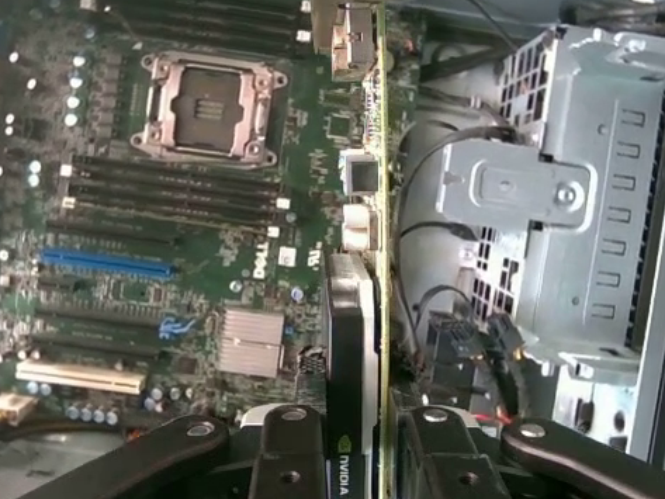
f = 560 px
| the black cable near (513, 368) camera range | 12.3 in |
